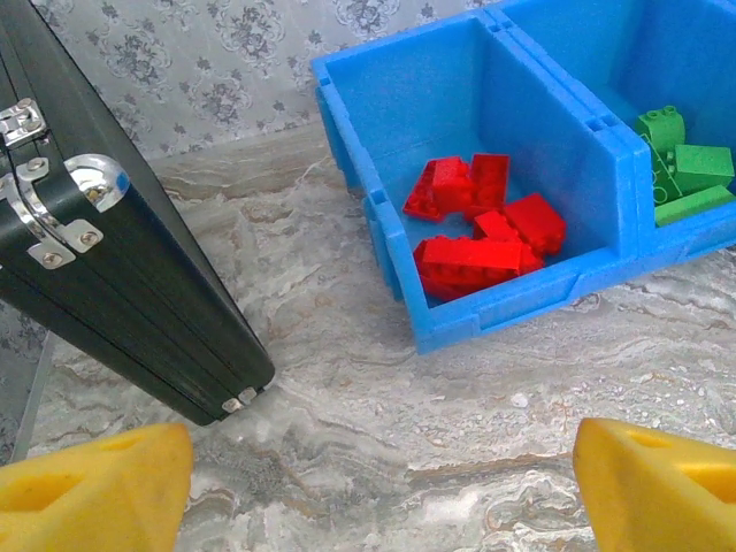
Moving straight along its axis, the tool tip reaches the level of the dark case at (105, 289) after 9.5 cm.
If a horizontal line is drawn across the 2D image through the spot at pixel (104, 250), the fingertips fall below it.
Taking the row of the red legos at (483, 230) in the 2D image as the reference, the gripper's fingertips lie below it.
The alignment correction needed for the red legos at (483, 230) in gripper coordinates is 7.8 cm to the right and 4.3 cm down.
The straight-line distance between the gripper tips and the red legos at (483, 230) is 26.8 cm.
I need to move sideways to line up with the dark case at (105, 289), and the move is 11.4 cm to the left.
